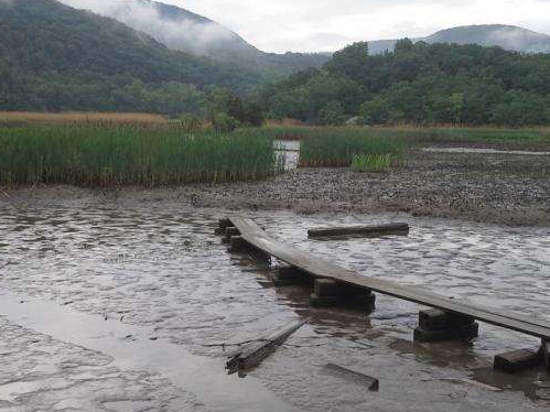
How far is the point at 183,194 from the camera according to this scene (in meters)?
13.1

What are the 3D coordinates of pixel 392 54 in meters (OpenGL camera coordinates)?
(14.11, 18.13, -75.41)

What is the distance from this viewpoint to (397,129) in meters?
40.1

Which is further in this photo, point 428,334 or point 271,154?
point 271,154

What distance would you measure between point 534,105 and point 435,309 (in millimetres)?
55171

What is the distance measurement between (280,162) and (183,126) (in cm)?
1002

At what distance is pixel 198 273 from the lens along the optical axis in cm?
675

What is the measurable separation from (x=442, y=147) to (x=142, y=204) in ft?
82.0

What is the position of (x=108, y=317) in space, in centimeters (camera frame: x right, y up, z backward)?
(-135, -91, -516)

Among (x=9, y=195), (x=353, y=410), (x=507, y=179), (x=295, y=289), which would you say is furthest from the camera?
(x=507, y=179)

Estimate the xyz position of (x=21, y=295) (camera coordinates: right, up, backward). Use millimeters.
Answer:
(-2284, -809, -5731)

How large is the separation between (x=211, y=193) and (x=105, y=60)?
69650 mm

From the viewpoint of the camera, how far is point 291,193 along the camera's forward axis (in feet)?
44.8

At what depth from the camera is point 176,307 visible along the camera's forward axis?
5.49 metres

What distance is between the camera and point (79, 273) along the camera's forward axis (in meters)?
6.56

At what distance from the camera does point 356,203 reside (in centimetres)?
1254

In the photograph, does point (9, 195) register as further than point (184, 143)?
No

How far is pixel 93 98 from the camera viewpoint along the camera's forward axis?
205 ft

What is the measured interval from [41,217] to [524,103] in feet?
173

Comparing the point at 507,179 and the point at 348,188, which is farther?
the point at 507,179

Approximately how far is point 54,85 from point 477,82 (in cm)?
4075

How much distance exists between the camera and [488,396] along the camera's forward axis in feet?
12.5

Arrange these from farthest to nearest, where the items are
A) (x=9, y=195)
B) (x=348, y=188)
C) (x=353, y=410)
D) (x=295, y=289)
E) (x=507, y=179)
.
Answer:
(x=507, y=179) → (x=348, y=188) → (x=9, y=195) → (x=295, y=289) → (x=353, y=410)
